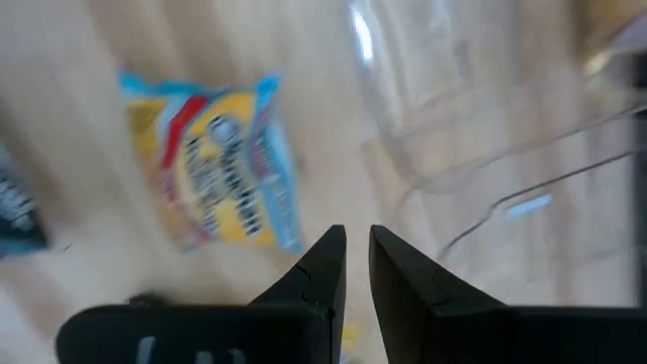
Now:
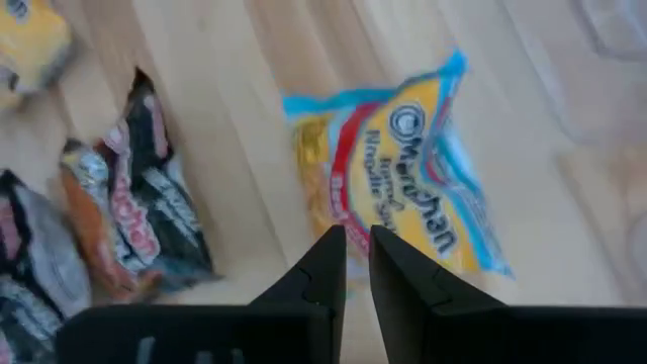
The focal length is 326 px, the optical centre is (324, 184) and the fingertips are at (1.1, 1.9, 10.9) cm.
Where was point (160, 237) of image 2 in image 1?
out of view
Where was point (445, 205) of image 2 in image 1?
[257, 196]
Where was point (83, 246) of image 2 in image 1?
out of view
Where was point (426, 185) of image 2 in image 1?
[246, 176]
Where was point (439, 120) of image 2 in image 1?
[257, 124]
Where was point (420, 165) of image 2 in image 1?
[243, 156]
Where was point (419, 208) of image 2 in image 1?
[236, 198]
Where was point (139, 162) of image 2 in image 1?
out of view
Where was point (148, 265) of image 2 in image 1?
out of view
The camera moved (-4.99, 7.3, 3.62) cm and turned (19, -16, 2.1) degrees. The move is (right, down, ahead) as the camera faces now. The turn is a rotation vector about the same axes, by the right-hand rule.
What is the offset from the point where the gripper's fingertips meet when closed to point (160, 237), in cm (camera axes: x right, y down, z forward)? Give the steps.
Match in image 1: out of view, so can't triangulate
Depth ≈ 19.7 cm
Right of the camera = (x - centre x) · depth / focal length = (160 - 324) · 19.7 / 326 = -9.9 cm
Down from the camera = (y - centre y) · depth / focal length = (237 - 184) · 19.7 / 326 = 3.2 cm
From the fingertips = (right, down, depth) - fingertips = (-9.9, 3.2, 19.7) - (1.1, 1.9, 10.9) = (-11.0, 1.3, 8.8) cm
If I closed now, would that point be between the fingertips? no
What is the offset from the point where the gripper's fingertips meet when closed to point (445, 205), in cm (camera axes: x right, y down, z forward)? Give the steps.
Match in image 1: (257, 196)
Lens distortion: small
Without the rotation = (257, 196) rotated by (-19, 16, -2.1) degrees = (351, 310)
Parallax in y = 310 - 205 = 105 px
Pixels from centre = 310 - 184 = 126 px
Depth = (focal length · move down - pixels from centre · move ahead) / parallax = (326 · 7.3 - 126 · 3.62) / 105 = (2379.8 - 456.12) / 105 = 1923.68 / 105 = 18.3 cm
Right of the camera = (x - centre x) · depth / focal length = (445 - 324) · 18.3 / 326 = 6.8 cm
Down from the camera = (y - centre y) · depth / focal length = (205 - 184) · 18.3 / 326 = 1.2 cm
From the fingertips = (right, down, depth) - fingertips = (6.8, 1.2, 18.3) - (1.1, 1.9, 10.9) = (5.7, -0.7, 7.4) cm
If I closed now, would that point be between the fingertips? no
